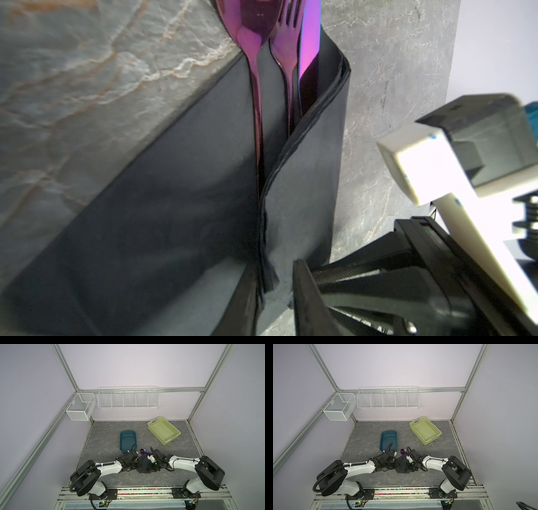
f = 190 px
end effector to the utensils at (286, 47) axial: 70 mm.
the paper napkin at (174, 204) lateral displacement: Left: 44 mm.
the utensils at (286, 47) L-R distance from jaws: Right: 10 mm.
